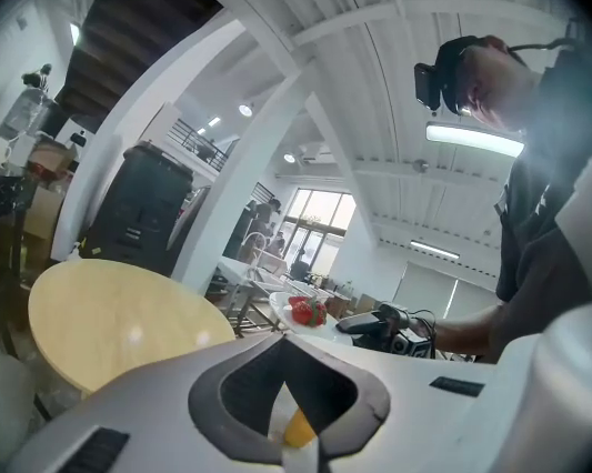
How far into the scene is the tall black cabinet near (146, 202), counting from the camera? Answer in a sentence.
Relative to the camera, the tall black cabinet near (146, 202) sits at a depth of 87 centimetres.
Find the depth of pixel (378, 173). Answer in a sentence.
In camera coordinates, pixel (378, 173) has a depth of 226 centimetres.
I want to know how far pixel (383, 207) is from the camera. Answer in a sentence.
Pixel (383, 207) has a depth from the camera of 340 centimetres.
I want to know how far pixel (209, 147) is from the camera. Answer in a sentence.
The range from the camera to pixel (209, 147) is 577 centimetres.
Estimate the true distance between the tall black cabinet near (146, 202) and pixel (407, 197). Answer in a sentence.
The 3D distance between the tall black cabinet near (146, 202) and pixel (407, 197) comes to 351 centimetres.
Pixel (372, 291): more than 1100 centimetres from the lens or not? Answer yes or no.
No
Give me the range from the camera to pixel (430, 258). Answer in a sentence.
Along the camera's viewing axis, pixel (430, 258) is 432 centimetres out.
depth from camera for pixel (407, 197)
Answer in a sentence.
Seen from the camera, pixel (407, 197) lies at a depth of 269 centimetres.
